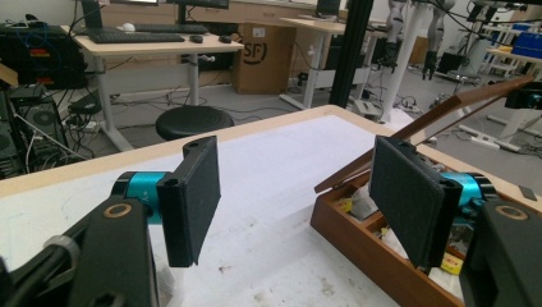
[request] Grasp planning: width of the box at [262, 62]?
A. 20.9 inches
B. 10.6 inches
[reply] A
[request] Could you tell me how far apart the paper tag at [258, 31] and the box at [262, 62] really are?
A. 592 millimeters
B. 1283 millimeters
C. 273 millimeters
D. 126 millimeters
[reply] C
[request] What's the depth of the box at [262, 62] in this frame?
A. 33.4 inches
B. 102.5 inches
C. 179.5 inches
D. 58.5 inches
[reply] B
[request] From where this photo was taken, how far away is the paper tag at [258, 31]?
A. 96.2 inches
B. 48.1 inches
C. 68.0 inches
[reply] A
